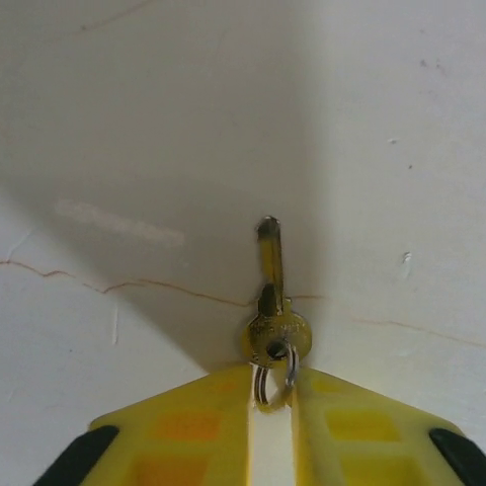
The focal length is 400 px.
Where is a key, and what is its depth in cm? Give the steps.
Location: (275, 328)
Endpoints: (277, 220), (277, 361)
Span in pixels = 361 - 220 = 141 px
Physical span ≈ 3.2 cm
Distance from the camera = focal length * physical span / span in pixels = 400 * 3.2 / 141 = 9.1 cm
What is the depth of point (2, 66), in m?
0.076
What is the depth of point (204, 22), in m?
0.072
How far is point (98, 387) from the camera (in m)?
0.097
